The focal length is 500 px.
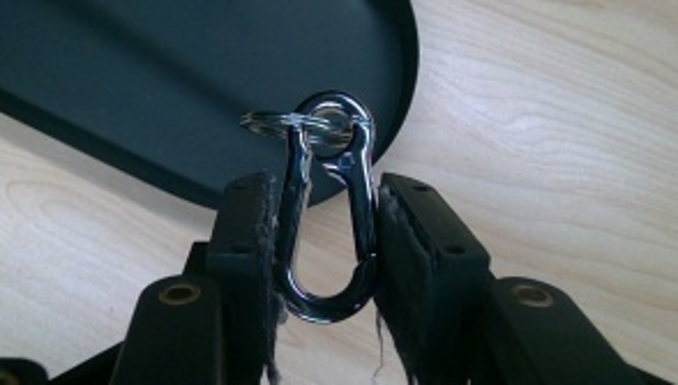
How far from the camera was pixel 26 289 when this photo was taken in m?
0.243

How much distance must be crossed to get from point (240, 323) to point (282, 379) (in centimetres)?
19.2

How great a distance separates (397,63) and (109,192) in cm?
16.5

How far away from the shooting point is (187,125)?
0.255 meters

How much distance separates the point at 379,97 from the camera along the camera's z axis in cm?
26.5

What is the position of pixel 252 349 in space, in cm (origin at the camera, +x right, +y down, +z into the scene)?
(-1.4, 2.5, 7.8)

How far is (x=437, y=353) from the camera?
81 mm

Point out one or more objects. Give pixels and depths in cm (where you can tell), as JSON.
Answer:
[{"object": "silver carabiner", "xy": [328, 224], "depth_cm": 26.1}, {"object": "small key ring", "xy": [305, 123]}, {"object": "pale wooden counter", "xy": [607, 95], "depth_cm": 27.9}, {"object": "oval black tray", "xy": [84, 26], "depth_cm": 25.3}]

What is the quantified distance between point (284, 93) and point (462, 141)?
0.315 feet

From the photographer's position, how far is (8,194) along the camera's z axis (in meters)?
0.245

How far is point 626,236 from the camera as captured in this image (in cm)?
27.7

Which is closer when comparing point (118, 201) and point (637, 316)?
point (118, 201)

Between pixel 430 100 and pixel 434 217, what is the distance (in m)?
0.192

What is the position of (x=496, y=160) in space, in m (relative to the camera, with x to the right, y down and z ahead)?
(0.081, -0.017, 0.272)

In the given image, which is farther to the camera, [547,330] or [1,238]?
[1,238]

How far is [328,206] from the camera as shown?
26.2cm

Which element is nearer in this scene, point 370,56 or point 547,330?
point 547,330

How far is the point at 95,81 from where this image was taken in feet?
0.827
